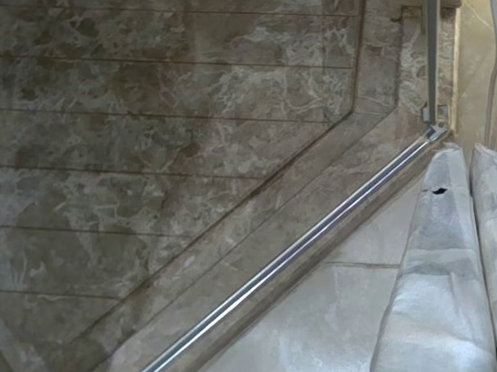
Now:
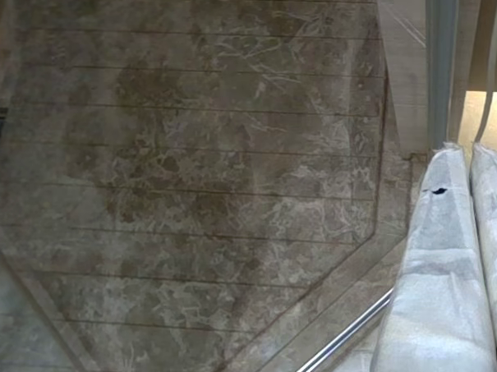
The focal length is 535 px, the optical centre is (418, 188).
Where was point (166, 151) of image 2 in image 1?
[83, 12]
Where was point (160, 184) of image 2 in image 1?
[73, 52]
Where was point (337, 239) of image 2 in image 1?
[303, 117]
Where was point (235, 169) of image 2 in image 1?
[172, 33]
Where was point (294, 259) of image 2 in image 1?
[245, 142]
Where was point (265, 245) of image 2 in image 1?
[208, 125]
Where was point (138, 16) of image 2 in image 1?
out of view
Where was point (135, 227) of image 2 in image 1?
[37, 105]
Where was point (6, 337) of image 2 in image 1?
out of view
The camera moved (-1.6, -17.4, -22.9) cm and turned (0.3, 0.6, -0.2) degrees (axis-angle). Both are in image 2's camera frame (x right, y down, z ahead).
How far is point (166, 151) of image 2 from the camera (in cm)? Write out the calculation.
Match in image 1: (83, 12)
Lens distortion: small
Corrected for the turn = (83, 12) rotated by (-0.3, -0.6, 0.2) degrees = (76, 13)
Disparity in y = 13 - 151 = -138 px
Pixels from centre = 13 - 188 = -175 px
Depth = (focal length * move down - pixels from centre * move ahead) / disparity = (535 * (-17.4) - (-175) * (-22.9)) / (-138) = (-9309 - 4007.5) / (-138) = -13316.5 / (-138) = 96.5 cm
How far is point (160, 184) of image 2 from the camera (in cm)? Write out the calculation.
Match in image 1: (73, 52)
Lens distortion: small
Corrected for the turn = (73, 52) rotated by (-0.3, -0.6, 0.2) degrees = (66, 53)
Disparity in y = 53 - 184 = -131 px
Pixels from centre = 53 - 188 = -135 px
Depth = (focal length * move down - pixels from centre * move ahead) / disparity = (535 * (-17.4) - (-135) * (-22.9)) / (-131) = (-9309 - 3091.5) / (-131) = -12400.5 / (-131) = 94.7 cm
